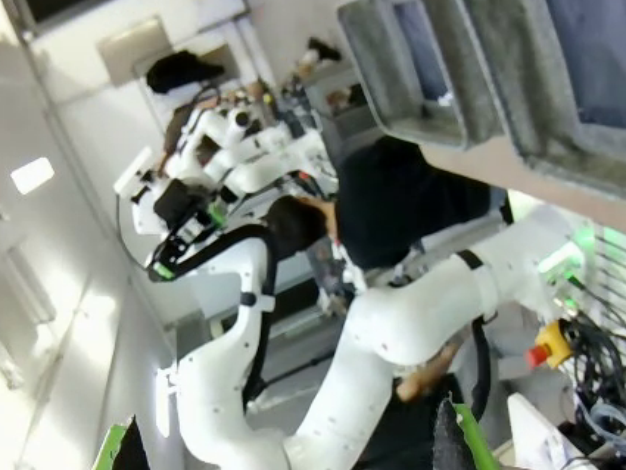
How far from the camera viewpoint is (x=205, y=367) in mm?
838

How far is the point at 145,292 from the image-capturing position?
595.9cm

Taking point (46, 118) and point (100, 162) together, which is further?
point (100, 162)

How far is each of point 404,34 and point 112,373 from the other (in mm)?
3782

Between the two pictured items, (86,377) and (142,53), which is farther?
(142,53)

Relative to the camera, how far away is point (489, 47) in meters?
0.50

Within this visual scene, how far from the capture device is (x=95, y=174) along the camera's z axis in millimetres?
5819

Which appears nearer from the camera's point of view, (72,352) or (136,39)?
(72,352)

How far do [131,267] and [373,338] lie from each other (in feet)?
17.95

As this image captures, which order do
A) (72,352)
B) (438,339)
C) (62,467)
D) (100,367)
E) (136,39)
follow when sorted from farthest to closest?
(136,39), (100,367), (72,352), (62,467), (438,339)

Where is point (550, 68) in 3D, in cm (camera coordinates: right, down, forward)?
(24.7, -17.6, 50.7)

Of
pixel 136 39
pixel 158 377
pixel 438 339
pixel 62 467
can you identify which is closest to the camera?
pixel 438 339

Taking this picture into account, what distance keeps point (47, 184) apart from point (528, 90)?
475.1 cm

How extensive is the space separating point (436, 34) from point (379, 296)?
41.6cm

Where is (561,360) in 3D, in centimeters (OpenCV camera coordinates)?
(48.9, 23.3, 95.5)

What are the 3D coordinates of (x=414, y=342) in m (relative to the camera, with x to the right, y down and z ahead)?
(0.152, 0.157, 0.777)

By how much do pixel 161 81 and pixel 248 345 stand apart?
5142 mm

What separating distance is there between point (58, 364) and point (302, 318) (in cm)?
307.9

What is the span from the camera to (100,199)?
5.90 metres

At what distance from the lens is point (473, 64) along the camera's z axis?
0.59 m

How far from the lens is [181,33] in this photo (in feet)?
18.69

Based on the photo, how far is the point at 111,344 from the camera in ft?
13.73

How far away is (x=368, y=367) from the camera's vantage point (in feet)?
2.75
